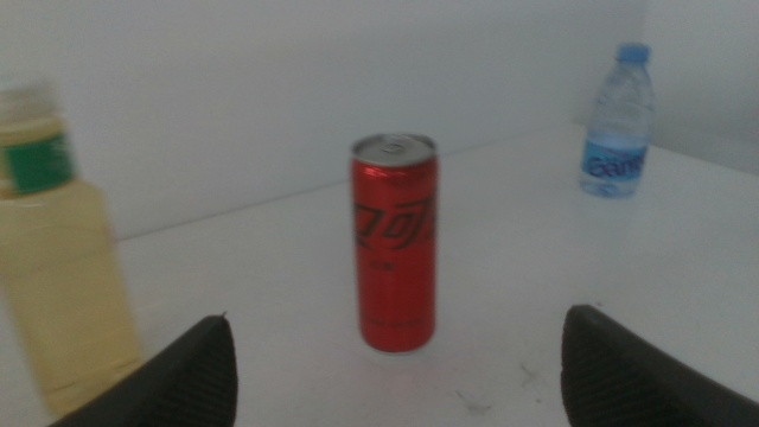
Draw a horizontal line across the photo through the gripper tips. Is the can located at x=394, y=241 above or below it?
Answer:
above
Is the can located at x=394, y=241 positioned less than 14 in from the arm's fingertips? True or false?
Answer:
true
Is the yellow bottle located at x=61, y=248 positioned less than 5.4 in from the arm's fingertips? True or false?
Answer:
false
